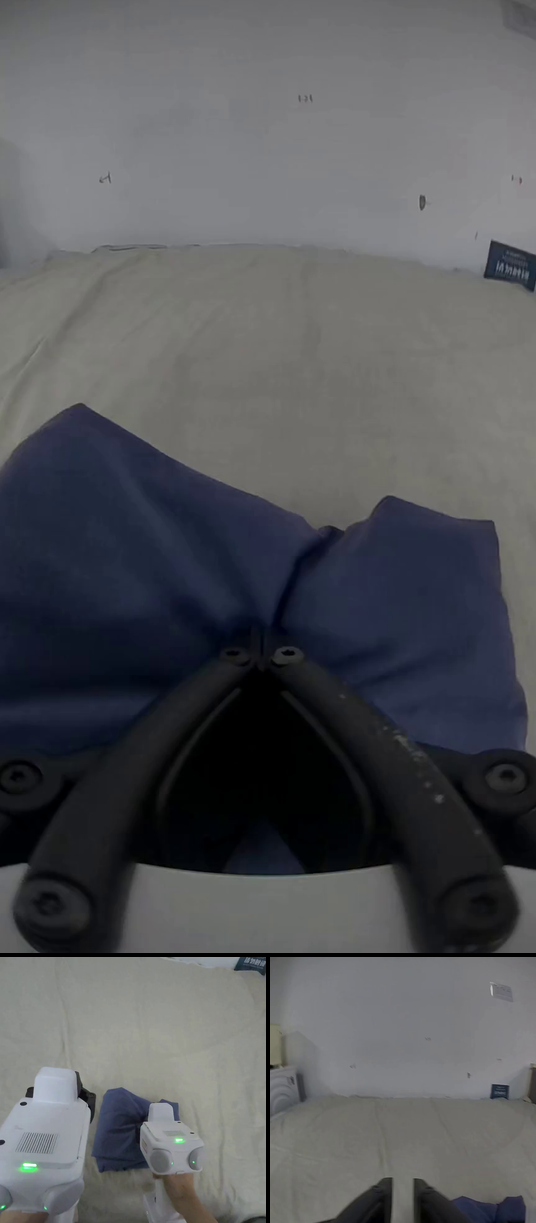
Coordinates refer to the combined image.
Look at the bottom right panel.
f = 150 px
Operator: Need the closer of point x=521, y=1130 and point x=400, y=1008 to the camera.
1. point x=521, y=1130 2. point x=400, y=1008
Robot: 1
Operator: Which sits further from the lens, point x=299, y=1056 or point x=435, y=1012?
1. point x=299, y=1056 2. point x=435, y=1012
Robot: 1
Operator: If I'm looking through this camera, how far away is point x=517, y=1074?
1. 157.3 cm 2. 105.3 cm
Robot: 2
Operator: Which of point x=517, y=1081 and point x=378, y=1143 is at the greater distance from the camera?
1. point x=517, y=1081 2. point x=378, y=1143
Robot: 1
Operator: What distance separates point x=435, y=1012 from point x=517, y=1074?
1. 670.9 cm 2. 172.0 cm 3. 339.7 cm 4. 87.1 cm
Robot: 4
